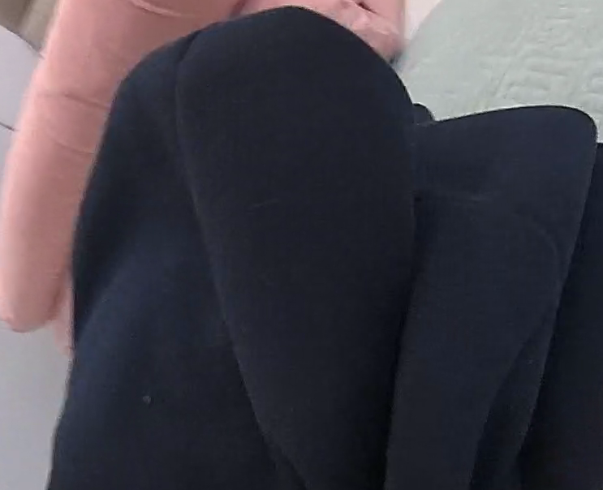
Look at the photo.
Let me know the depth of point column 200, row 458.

0.13 m

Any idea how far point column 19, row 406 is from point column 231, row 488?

1.33 m

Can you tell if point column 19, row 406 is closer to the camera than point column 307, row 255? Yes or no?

no

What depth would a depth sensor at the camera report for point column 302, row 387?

0.11 m

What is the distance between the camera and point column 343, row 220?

0.12 m

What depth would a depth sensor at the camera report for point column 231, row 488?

0.13 m

